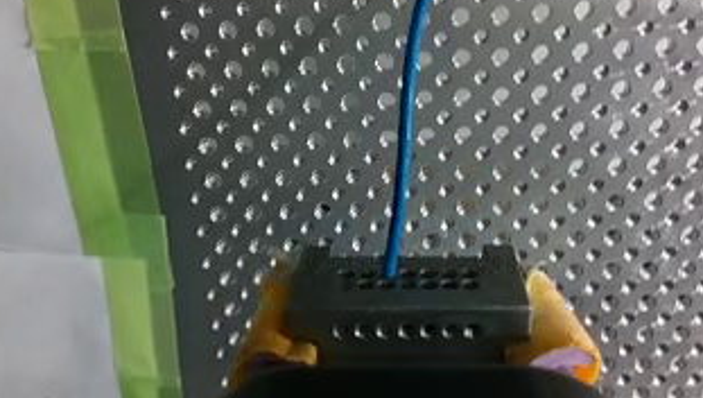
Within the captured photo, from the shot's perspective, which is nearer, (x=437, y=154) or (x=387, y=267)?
(x=387, y=267)

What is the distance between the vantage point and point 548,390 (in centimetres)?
8.3

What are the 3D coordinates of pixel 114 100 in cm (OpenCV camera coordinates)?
(-12.8, -5.3, 37.9)

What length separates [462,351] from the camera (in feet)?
0.38

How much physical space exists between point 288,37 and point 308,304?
25.9 cm

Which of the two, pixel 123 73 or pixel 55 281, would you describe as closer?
pixel 123 73

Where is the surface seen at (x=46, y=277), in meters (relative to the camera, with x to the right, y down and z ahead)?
(-0.183, 0.047, 0.425)

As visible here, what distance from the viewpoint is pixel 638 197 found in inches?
14.09

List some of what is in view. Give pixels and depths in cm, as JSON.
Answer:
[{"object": "black connector", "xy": [412, 290], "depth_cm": 11.9}]

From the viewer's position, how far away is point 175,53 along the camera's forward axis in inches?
14.50

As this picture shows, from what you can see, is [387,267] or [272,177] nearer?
[387,267]

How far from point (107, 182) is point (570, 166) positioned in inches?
10.15

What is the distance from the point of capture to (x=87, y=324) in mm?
432

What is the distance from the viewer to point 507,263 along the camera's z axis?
0.12 meters

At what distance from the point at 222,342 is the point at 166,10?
7.72 inches

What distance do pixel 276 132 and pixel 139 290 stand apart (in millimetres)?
133

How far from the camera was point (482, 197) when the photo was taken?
0.37 meters

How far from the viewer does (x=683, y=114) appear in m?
0.34
